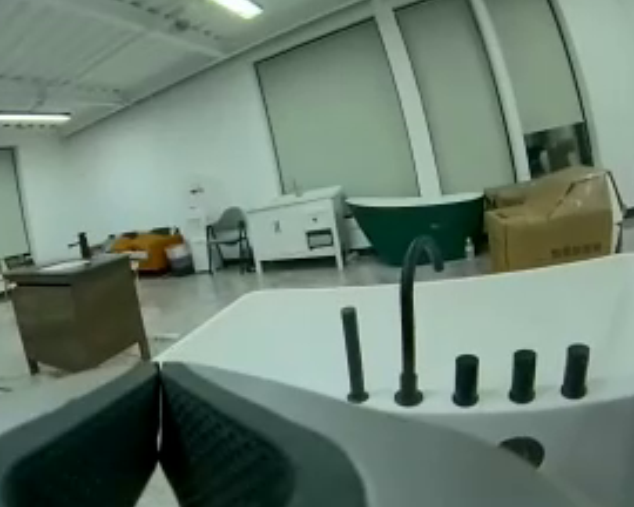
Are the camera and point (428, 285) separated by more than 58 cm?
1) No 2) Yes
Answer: 2
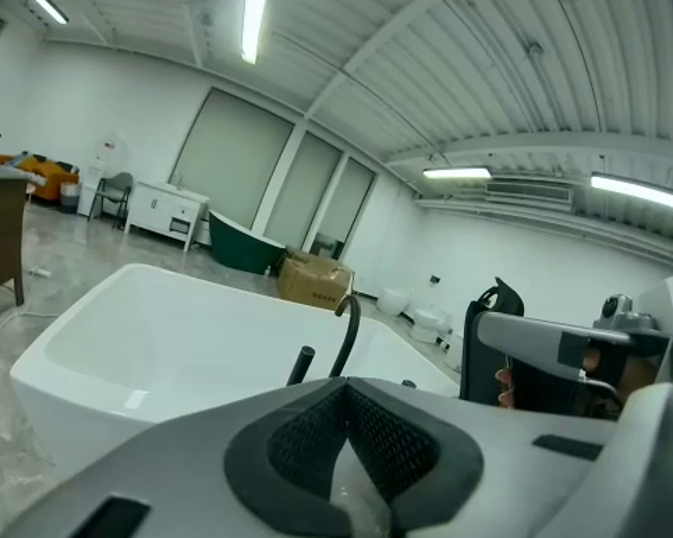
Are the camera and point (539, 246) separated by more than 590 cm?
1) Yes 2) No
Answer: 2
